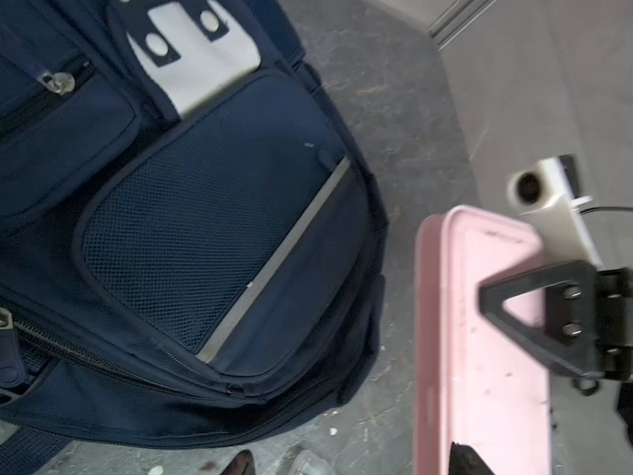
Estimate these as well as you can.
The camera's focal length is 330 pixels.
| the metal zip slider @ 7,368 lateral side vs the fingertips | left |
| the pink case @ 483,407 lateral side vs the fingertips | right |
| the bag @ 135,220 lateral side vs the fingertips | left |
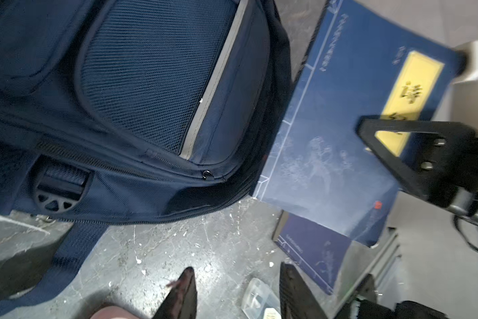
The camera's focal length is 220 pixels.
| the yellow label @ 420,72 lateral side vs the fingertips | right |
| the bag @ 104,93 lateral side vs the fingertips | left |
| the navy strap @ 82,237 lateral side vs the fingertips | left |
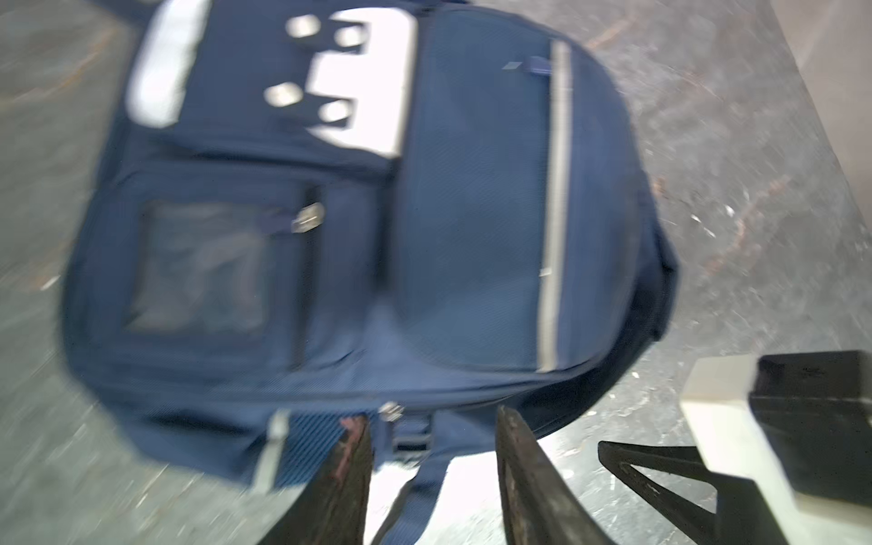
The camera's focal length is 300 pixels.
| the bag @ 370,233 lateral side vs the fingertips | left |
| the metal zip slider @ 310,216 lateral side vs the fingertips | left |
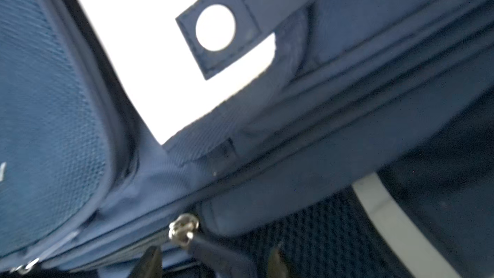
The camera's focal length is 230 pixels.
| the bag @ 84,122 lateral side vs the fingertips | left |
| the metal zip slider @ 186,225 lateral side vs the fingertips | left |
